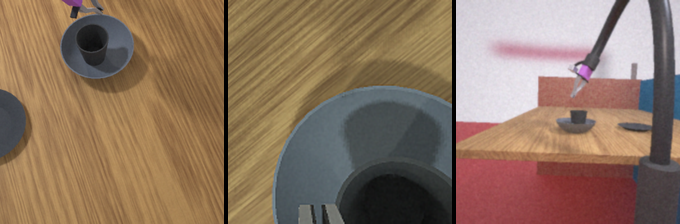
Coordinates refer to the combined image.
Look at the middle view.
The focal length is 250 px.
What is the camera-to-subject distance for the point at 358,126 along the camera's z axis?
253mm

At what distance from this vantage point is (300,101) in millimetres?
281

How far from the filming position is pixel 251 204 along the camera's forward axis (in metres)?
0.268

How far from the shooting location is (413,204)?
242 millimetres

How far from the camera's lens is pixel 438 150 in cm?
24.3

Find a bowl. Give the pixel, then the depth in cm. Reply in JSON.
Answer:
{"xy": [429, 140], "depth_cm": 24.4}

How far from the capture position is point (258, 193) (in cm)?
26.9
